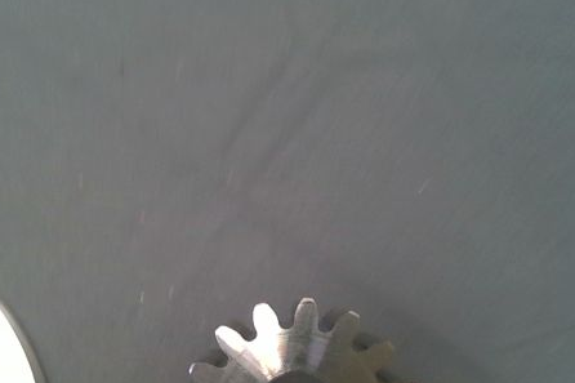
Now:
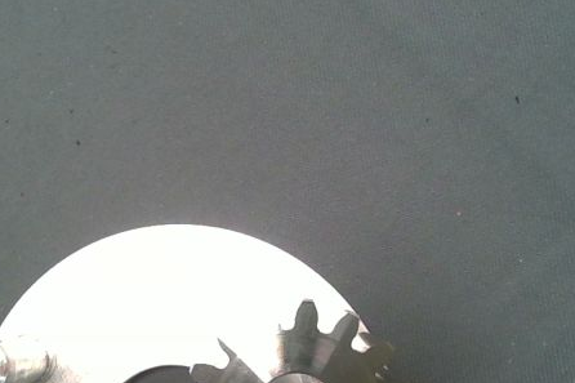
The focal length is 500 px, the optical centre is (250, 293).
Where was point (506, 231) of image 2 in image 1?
[128, 190]
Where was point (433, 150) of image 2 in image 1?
[52, 122]
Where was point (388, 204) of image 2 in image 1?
[14, 180]
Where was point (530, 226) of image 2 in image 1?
[151, 182]
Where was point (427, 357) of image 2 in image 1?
[68, 324]
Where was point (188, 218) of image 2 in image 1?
out of view
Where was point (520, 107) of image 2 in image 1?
[129, 71]
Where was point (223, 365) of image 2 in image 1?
moved
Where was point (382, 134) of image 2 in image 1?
[1, 114]
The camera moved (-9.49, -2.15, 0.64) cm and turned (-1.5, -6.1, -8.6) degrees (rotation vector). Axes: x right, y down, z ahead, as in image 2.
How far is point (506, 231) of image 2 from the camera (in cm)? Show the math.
In image 1: (128, 190)
Lens distortion: small
Without the rotation = (128, 190) rotated by (1.5, 6.1, 8.6) degrees = (200, 165)
Parallax in x = 200 - 506 = -306 px
Pixels from centre = 200 - 250 = -50 px
Depth = (focal length · move right - pixels from centre · move ahead) / parallax = (500 · (-9.49) - (-50) · 0.64) / (-306) = (-4745 - (-32)) / (-306) = -4713 / (-306) = 15.4 cm
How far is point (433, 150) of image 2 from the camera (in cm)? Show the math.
In image 1: (52, 122)
Lens distortion: small
Without the rotation = (52, 122) rotated by (1.5, 6.1, 8.6) degrees = (137, 90)
Parallax in x = 137 - 433 = -296 px
Pixels from centre = 137 - 250 = -113 px
Depth = (focal length · move right - pixels from centre · move ahead) / parallax = (500 · (-9.49) - (-113) · 0.64) / (-296) = (-4745 - (-72.32)) / (-296) = -4672.68 / (-296) = 15.8 cm
